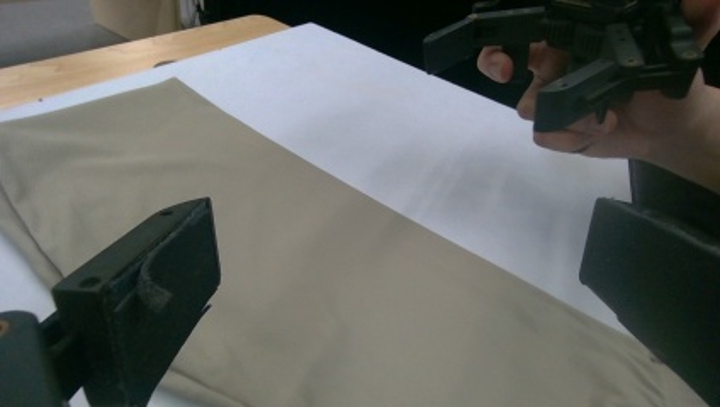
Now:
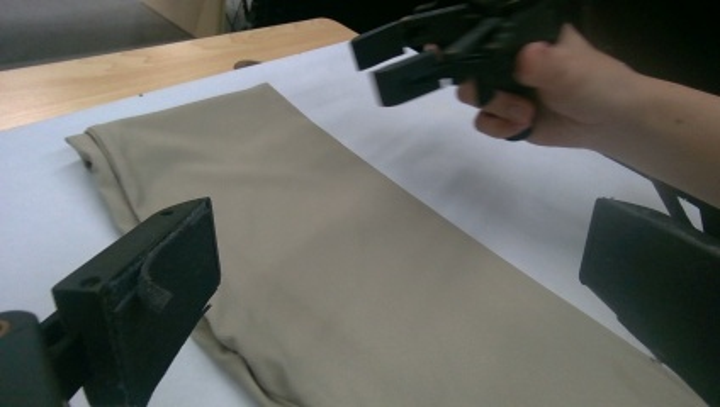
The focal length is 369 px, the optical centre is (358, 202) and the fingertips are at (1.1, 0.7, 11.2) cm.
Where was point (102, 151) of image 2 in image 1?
out of view
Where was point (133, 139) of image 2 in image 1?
[18, 140]
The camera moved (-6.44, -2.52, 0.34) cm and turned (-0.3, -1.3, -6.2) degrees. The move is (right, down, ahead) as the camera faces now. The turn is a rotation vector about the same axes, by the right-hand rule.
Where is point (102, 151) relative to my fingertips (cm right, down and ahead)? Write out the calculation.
In image 1: out of view, so can't triangulate
Depth ≈ 23.0 cm
Right of the camera = (x − centre x) × depth / focal length = (102 − 358) × 23.0 / 369 = -16.0 cm
Down from the camera = (y − centre y) × depth / focal length = (151 − 202) × 23.0 / 369 = -3.2 cm
From the fingertips = (right, down, depth) − fingertips = (-16.0, -3.2, 23.0) − (1.1, 0.7, 11.2) = (-17.1, -3.9, 11.8) cm
Between the fingers? no
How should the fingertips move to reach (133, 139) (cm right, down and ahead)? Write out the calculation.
In image 1: (18, 140)
Lens distortion: small
Without the rotation = (18, 140) rotated by (0.3, 1.3, 6.2) degrees = (41, 104)
Parallax in x = 41 − 133 = -92 px
Pixels from centre = 41 − 358 = -317 px
Depth = (focal length × move right − pixels from centre × move ahead) / parallax = (369 × (-6.44) − (-317) × 0.34) / (-92) = (-2376.36 − (-107.78)) / (-92) = -2268.58 / (-92) = 24.7 cm
Right of the camera ≈ -15.2 cm
Down from the camera ≈ -4.3 cm
From the fingertips = (right, down, depth) − fingertips = (-15.2, -4.3, 24.7) − (1.1, 0.7, 11.2) = (-16.3, -5.0, 13.5) cm
Between the fingers? no
